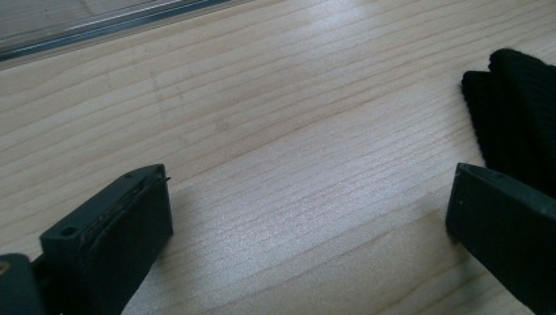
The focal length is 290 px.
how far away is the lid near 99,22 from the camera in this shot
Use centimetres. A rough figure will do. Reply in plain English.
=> About 14 centimetres.
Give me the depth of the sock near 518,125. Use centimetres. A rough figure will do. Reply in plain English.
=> About 10 centimetres.
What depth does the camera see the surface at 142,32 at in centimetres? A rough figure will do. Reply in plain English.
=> Maybe 14 centimetres.
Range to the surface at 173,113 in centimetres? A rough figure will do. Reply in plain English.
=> Estimated at 12 centimetres.
